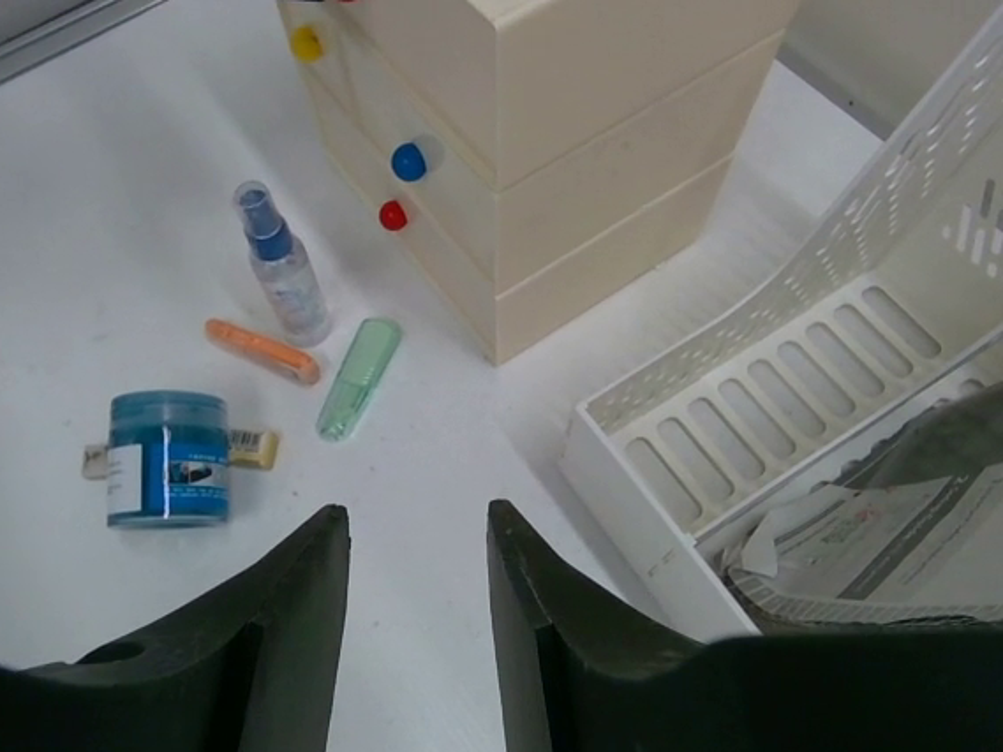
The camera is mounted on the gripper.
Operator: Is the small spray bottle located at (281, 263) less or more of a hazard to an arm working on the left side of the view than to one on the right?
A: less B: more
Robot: B
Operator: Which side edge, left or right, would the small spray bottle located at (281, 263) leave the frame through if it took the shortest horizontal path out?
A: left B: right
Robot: A
